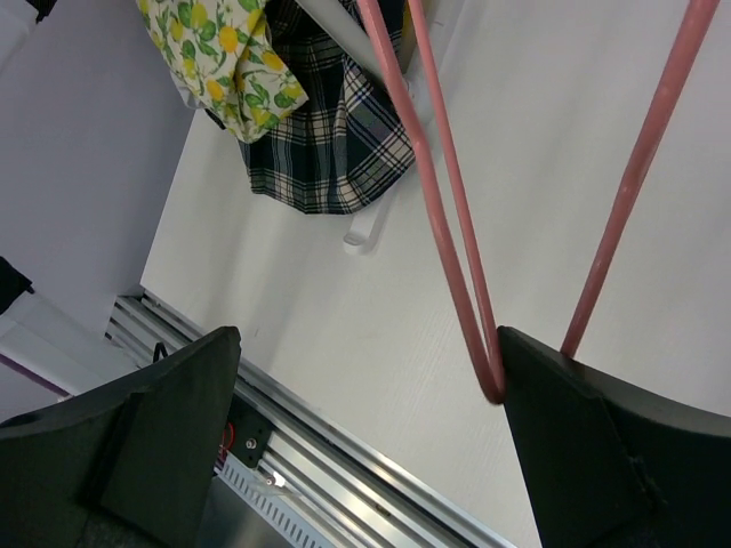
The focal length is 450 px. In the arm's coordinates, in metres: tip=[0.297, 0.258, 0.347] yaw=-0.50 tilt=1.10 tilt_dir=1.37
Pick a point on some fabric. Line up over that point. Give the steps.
Fabric: at (214, 46)
Where the gripper would land: (542, 341)
Gap right in the image ≈ -0.265 m
Gap up in the image ≈ 0.300 m
Image right, in the arm's axes = (cos(yaw), sin(yaw)) = (cos(-0.50), sin(-0.50)) = (0.878, -0.479)
Image up, in the arm's axes = (-sin(yaw), cos(yaw)) = (0.479, 0.878)
Move = gap right · image right + gap up · image up = -0.265 · (0.878, -0.479) + 0.300 · (0.479, 0.878) = (-0.089, 0.390) m
Target = tip + move = (0.297, 0.258) + (-0.089, 0.390) = (0.208, 0.648) m
Distance to move = √((-0.089)² + 0.390²) = 0.400 m
Lined up before moving (within 0.02 m)? 0.400 ≥ 0.02, so no
